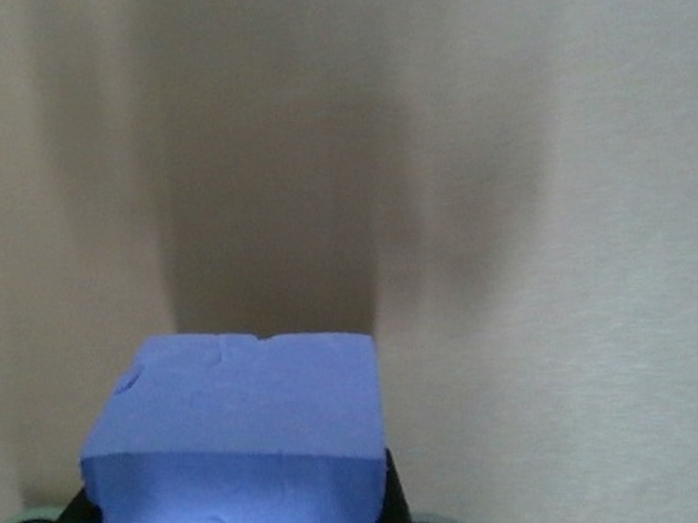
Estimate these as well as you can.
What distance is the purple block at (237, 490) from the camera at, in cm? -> Around 12.1cm
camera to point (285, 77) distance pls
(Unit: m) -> Around 0.176m
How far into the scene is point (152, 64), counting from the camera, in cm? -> Around 18.2cm
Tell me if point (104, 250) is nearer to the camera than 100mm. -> No
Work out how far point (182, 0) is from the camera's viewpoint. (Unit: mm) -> Around 175mm
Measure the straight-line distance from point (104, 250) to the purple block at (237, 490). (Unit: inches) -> Around 4.4in
